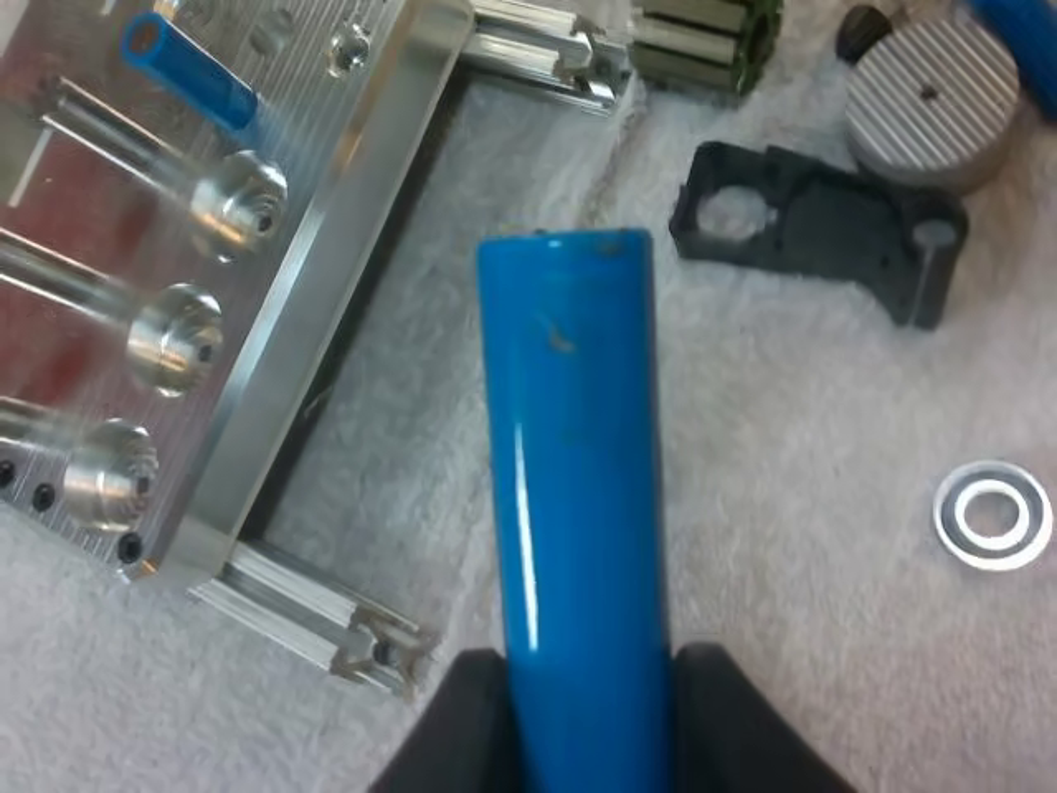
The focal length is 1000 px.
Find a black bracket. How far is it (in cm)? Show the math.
Position in the image: (861, 230)
Opposite edges: (684, 185), (953, 268)
Apparent size = sqrt((953 - 684)^2 + (268 - 185)^2) = 282 px
Actual size ≈ 8.8 cm
Depth = focal length * actual size / apparent size = 1000 * 8.8 / 282 = 31.2 cm
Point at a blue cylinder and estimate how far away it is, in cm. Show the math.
Position in the image: (156, 48)
Opposite edges: (175, 93), (204, 51)
Apparent size = sqrt((204 - 175)^2 + (93 - 51)^2) = 51 px
Actual size ≈ 1.6 cm
Depth = focal length * actual size / apparent size = 1000 * 1.6 / 51 = 31.4 cm
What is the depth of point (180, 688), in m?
0.376
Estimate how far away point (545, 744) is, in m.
0.084
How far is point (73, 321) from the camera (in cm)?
35.9
